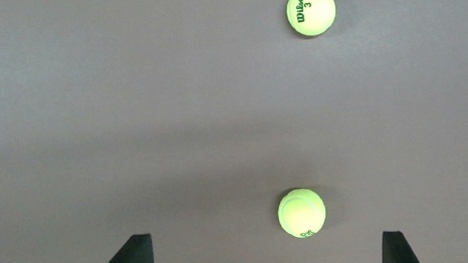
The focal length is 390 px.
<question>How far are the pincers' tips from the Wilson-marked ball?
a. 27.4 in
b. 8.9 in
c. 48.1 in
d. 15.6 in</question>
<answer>d.</answer>
